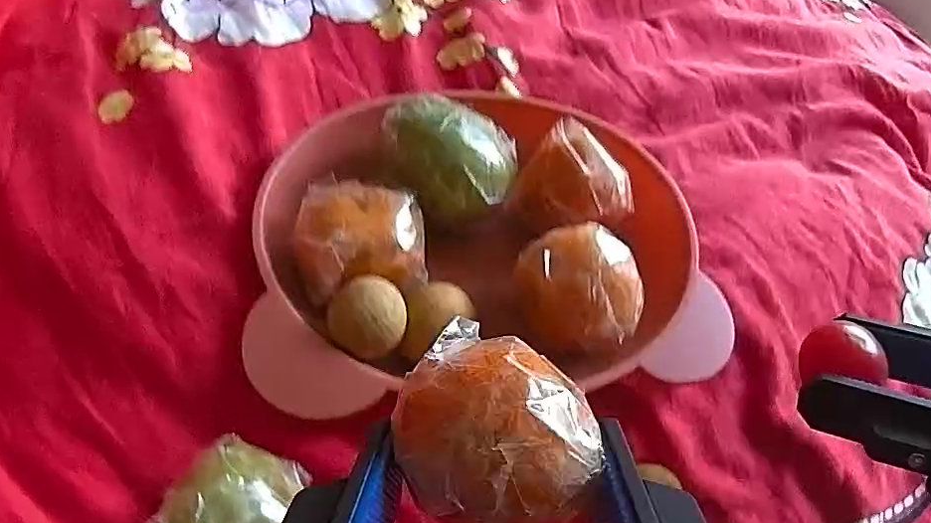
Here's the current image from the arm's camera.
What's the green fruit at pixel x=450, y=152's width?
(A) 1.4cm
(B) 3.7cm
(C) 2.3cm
B
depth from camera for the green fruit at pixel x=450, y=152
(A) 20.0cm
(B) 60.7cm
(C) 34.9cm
A
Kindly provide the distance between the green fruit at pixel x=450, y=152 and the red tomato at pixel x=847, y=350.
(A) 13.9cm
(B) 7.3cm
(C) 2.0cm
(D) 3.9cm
A
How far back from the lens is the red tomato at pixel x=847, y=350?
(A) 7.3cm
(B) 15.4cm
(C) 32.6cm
B
